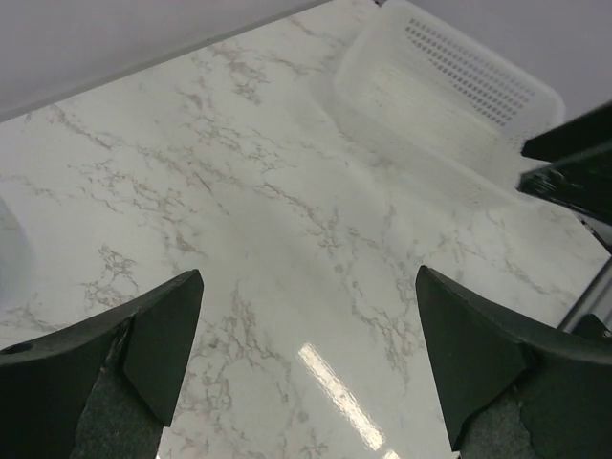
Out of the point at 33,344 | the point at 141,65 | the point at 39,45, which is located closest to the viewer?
the point at 33,344

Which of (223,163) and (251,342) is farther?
(223,163)

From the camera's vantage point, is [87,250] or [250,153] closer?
[87,250]

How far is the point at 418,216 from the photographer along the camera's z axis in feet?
1.942

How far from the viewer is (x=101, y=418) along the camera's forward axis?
0.078m

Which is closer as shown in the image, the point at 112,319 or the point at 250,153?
the point at 112,319

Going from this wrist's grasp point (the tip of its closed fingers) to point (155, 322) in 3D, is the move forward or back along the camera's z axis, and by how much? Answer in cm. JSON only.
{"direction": "back", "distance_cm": 4.5}

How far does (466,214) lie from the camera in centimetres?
61.7

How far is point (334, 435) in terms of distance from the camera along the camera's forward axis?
17.61 inches

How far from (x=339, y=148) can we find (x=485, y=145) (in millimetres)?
284

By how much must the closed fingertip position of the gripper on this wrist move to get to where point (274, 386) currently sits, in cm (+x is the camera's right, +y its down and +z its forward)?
(-4.2, 17.0, 30.2)

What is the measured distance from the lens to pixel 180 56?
0.594 metres

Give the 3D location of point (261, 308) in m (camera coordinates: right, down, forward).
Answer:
(-0.064, 0.099, 0.481)

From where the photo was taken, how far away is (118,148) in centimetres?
51.2

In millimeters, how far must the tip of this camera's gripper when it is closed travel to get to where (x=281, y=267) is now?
361

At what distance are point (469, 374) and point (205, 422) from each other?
0.401m

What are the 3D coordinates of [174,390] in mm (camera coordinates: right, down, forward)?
(-44, 51, 120)

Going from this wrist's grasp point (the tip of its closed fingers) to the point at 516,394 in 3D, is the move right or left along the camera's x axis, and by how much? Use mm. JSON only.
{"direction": "right", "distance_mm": 44}

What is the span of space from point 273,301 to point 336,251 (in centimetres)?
11.5

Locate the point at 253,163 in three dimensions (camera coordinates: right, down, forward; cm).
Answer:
(-8.5, -9.9, 55.5)

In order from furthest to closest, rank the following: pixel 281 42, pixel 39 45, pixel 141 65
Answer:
pixel 281 42 > pixel 141 65 > pixel 39 45

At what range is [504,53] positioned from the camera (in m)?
0.684

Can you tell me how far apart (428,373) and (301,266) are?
0.737 ft

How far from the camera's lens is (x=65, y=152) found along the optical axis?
0.492 meters

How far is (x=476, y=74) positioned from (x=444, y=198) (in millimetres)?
237

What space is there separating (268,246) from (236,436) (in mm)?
233

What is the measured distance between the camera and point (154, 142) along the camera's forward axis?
529mm
